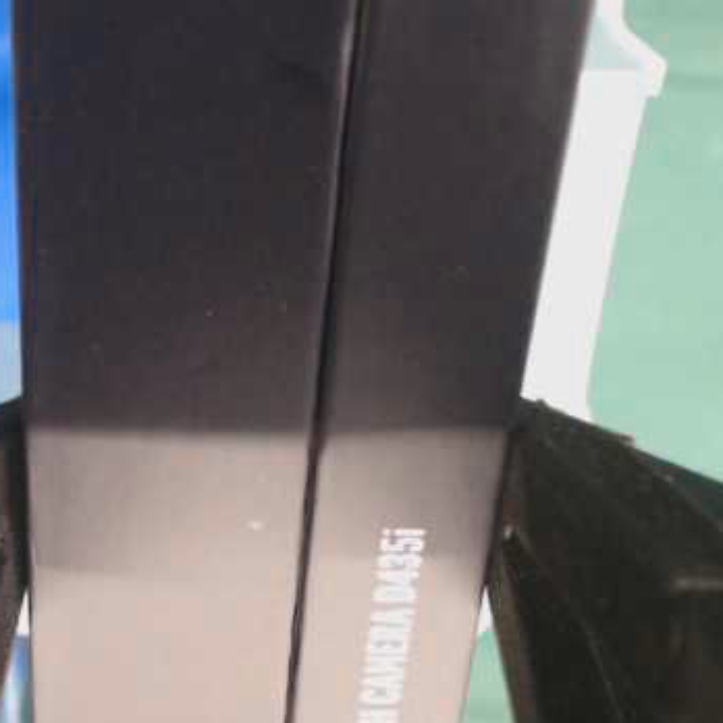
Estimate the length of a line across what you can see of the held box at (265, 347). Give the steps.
Physical size: about 4.5 cm
Opposite edges: (23, 347), (526, 347)
Size in the image = 526 - 23 = 503 px
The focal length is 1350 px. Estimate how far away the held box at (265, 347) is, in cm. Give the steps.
Depth = focal length * physical size / size in the image = 1350 * 4.5 / 503 = 12.1 cm
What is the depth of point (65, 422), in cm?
12.3
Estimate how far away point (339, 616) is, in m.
0.14
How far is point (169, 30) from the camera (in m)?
0.10
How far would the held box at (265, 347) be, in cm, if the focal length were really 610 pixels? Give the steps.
Depth = focal length * physical size / size in the image = 610 * 4.5 / 503 = 5.5 cm
